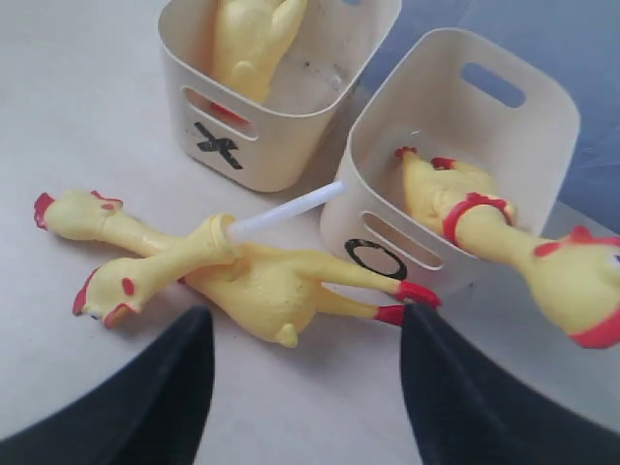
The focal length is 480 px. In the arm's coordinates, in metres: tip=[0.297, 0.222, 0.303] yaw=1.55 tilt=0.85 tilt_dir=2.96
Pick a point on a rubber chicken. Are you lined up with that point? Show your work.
Rubber chicken: at (572, 273)
Going straight down, the gripper lands at: (224, 422)
Offset right in the picture ≈ 0.164 m
Offset up in the picture ≈ 0.064 m
Picture right, in the arm's axes = (cos(yaw), sin(yaw)) = (cos(1.55), sin(1.55)) = (0.021, 1.000)
Picture up, in the arm's axes = (-sin(yaw), cos(yaw)) = (-1.000, 0.021)
Move = offset right × picture right + offset up × picture up = 0.164 × (0.021, 1.000) + 0.064 × (-1.000, 0.021) = (-0.061, 0.165) m
New position = tip + move = (0.297, 0.222) + (-0.061, 0.165) = (0.236, 0.387) m
Length of the move = √((-0.061)² + 0.165²) = 0.176 m
Lined up (within 0.02 m)? 0.176 ≥ 0.02, so no
